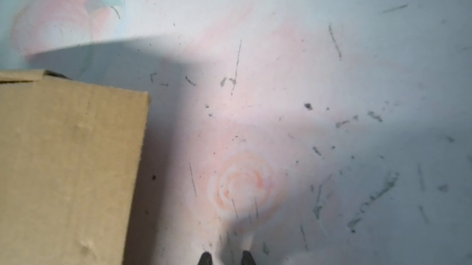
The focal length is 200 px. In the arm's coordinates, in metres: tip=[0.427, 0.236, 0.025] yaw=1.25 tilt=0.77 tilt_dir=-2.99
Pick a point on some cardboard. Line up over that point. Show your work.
Cardboard: pixel (35, 139)
Spot straight below the gripper: (228, 257)
Offset right in the picture ≈ -0.072 m
Offset up in the picture ≈ 0.052 m
Picture right, in the arm's axes = (cos(yaw), sin(yaw)) = (cos(1.25), sin(1.25)) = (0.315, 0.949)
Picture up, in the arm's axes = (-sin(yaw), cos(yaw)) = (-0.949, 0.315)
Move = offset right × picture right + offset up × picture up = -0.072 × (0.315, 0.949) + 0.052 × (-0.949, 0.315) = (-0.072, -0.052) m
Target = tip + move = (0.427, 0.236) + (-0.072, -0.052) = (0.355, 0.184) m
Length of the move = √((-0.072)² + (-0.052)²) = 0.089 m
Lined up before the move (within 0.02 m)? 0.089 ≥ 0.02, so no
